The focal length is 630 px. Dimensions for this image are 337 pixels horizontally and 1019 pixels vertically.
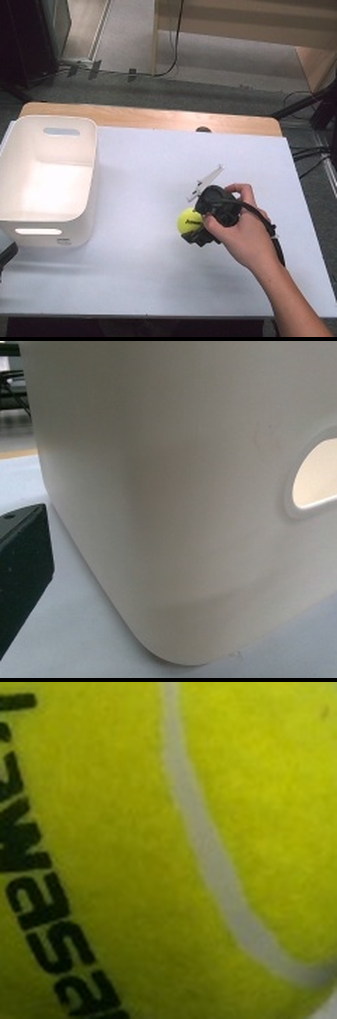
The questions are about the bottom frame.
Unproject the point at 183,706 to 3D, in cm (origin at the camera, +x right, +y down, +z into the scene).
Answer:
(0.1, -1.6, 6.8)

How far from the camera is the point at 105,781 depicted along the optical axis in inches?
2.63

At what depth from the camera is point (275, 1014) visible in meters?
0.079

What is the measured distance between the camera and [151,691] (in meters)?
0.068

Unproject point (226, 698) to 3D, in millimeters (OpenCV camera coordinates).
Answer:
(6, -17, 70)

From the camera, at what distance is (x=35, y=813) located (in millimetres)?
68

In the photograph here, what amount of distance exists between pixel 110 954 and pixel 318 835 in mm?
27

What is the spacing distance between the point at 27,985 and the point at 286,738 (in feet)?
0.138

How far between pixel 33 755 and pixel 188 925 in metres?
0.025

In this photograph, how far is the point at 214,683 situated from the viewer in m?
0.070

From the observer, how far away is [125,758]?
6.7 centimetres

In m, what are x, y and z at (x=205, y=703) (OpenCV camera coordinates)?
(0.004, -0.016, 0.069)

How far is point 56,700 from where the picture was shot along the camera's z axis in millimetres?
68

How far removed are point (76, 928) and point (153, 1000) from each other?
0.012 meters

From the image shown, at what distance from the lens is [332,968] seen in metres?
0.082

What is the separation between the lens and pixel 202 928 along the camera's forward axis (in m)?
0.070
